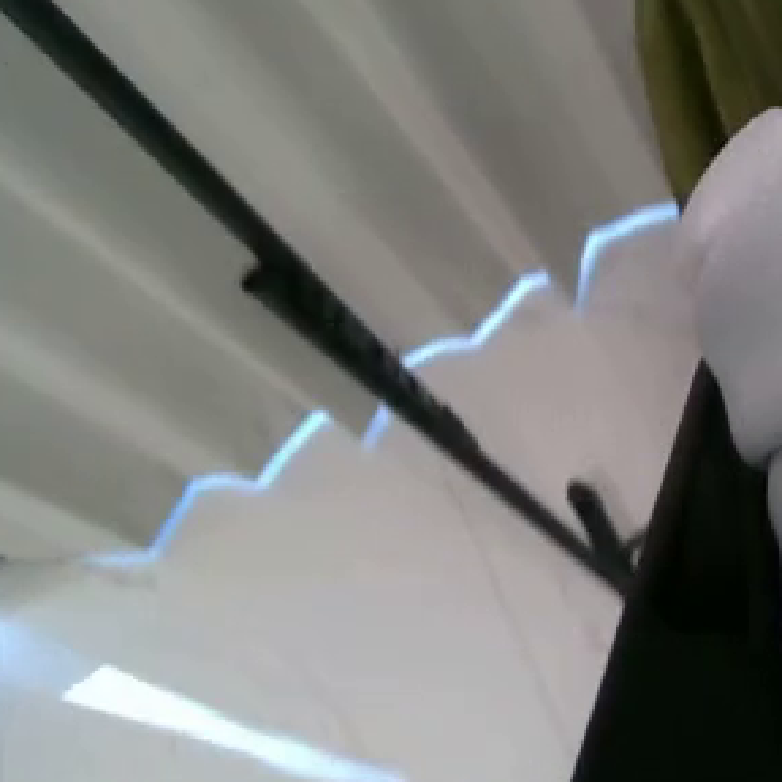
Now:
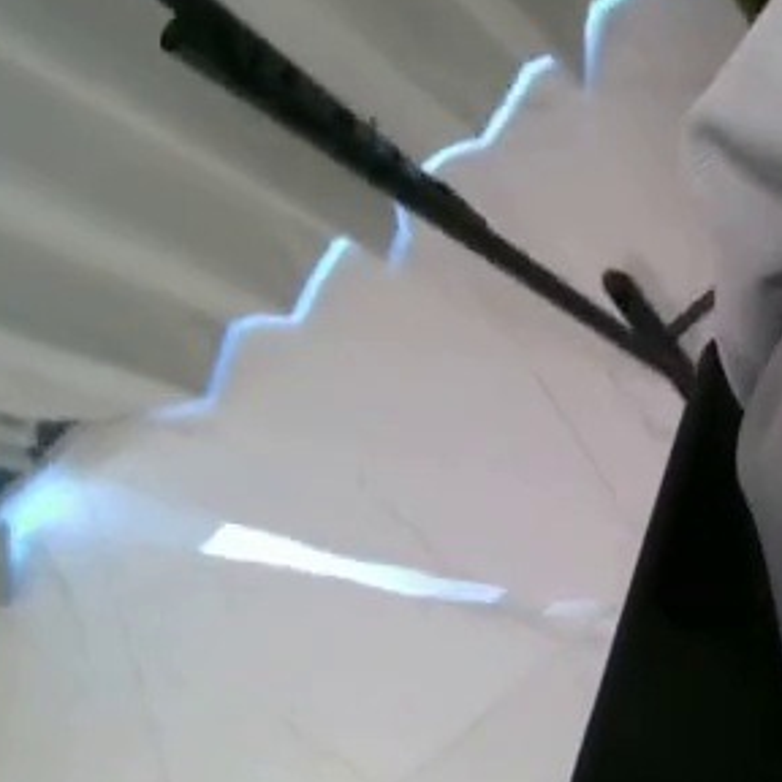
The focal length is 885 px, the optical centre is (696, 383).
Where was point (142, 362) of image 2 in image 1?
[95, 508]
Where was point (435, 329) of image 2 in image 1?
[396, 514]
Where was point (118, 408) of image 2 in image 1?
[55, 551]
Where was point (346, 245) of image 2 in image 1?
[324, 420]
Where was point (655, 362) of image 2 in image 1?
[606, 575]
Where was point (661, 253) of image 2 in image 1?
[623, 472]
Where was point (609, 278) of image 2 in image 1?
[573, 488]
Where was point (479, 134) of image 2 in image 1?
[470, 334]
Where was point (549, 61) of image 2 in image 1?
[545, 279]
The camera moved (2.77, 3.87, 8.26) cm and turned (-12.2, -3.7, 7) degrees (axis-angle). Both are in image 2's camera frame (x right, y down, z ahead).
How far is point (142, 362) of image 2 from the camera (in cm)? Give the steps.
Same point in image 1: (95, 508)
Lens distortion: too large to triangulate
Depth by eye: about 137.6 cm
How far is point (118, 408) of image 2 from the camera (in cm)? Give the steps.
Same point in image 1: (55, 551)
Lens distortion: too large to triangulate
Depth by eye: about 145.5 cm
